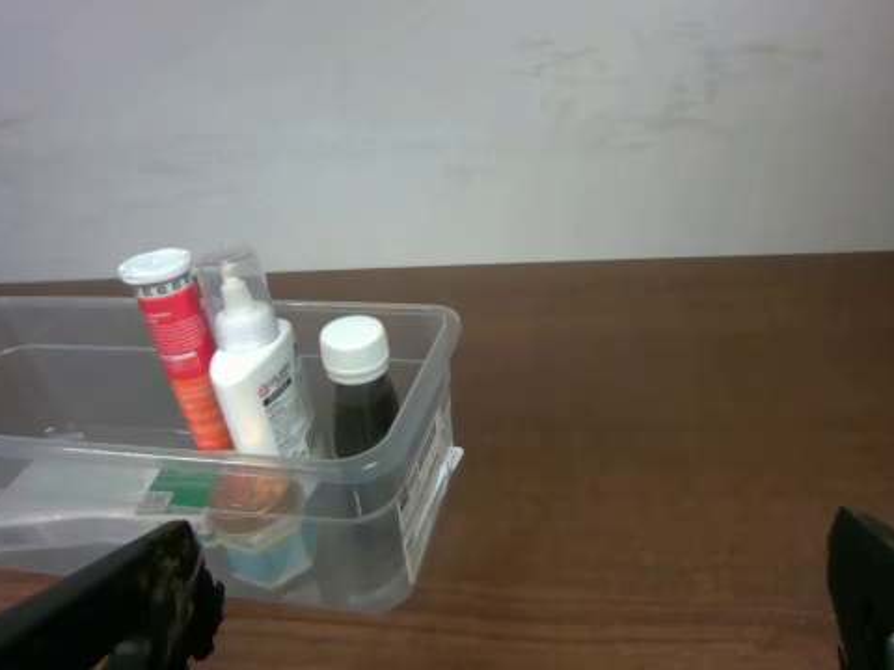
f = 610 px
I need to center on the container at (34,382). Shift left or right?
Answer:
left
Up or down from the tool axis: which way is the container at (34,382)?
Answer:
down
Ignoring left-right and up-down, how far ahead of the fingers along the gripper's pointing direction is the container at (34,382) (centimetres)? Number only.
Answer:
27.9
